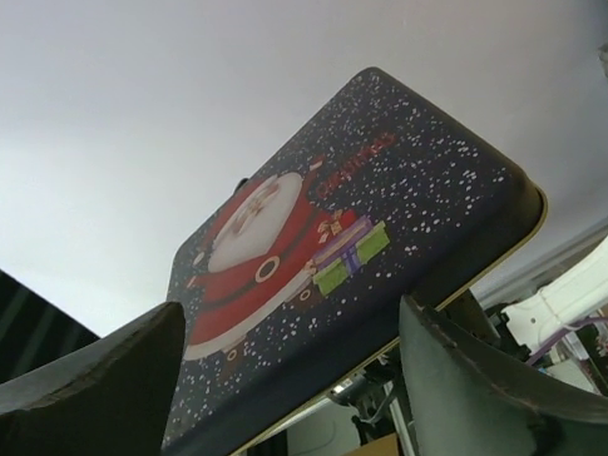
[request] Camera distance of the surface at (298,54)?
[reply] 63.5 centimeters
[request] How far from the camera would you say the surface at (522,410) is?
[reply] 6.5 centimeters
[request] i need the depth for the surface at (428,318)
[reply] 11.9 centimeters
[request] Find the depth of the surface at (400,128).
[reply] 20.4 centimeters
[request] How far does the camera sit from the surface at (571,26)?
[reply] 65.1 centimeters
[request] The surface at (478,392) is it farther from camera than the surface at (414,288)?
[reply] No
